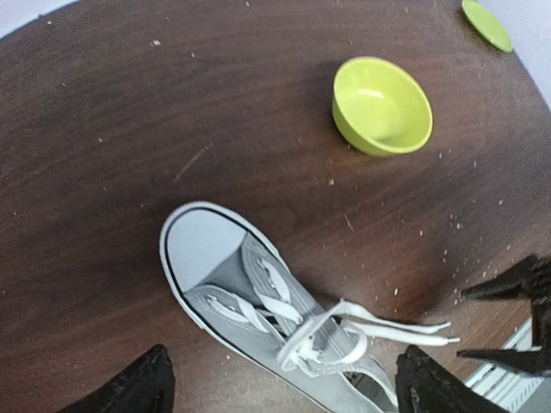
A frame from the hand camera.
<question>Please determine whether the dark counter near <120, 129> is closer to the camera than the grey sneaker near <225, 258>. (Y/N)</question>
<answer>N</answer>
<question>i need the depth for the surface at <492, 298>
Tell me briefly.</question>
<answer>Close to 21.6 cm.</answer>
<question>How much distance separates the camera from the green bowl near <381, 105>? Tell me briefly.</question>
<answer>That's 30.5 cm.</answer>
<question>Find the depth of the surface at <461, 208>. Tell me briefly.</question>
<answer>Close to 31.5 cm.</answer>
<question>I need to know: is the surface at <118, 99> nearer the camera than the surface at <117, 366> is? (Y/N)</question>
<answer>N</answer>
